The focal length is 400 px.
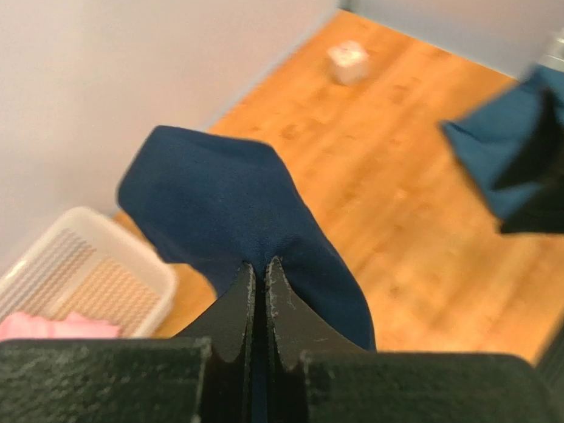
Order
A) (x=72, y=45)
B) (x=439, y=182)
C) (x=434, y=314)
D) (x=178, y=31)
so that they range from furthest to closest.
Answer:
(x=439, y=182) > (x=178, y=31) > (x=434, y=314) > (x=72, y=45)

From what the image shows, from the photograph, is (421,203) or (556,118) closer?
(556,118)

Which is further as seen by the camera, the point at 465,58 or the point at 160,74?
the point at 465,58

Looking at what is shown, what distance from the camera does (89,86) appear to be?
598 millimetres

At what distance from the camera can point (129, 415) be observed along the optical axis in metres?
0.029

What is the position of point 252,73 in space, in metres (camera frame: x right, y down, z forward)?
(-0.065, -0.301, 0.862)

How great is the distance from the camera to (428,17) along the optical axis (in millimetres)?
898

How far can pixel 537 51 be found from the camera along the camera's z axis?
2.582 feet

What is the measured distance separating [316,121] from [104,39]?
427 millimetres

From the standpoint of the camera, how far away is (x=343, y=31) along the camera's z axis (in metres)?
0.961

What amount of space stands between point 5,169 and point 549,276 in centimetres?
83.7

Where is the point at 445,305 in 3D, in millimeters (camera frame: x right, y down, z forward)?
(251, 145, 614)

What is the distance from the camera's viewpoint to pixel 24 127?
1.820 feet

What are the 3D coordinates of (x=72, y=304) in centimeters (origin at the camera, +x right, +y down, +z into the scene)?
(-37.7, 16.7, 68.6)

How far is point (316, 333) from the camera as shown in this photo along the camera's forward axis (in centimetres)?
8.1

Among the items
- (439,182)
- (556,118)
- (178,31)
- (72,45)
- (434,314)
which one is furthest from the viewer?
(439,182)

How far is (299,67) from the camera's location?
3.018ft

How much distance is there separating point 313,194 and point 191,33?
361mm

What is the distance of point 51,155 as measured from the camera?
1.996 ft

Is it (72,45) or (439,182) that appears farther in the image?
(439,182)

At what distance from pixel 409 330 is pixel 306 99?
519 mm

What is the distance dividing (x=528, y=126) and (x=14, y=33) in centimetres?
79.1

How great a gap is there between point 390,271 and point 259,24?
21.58 inches
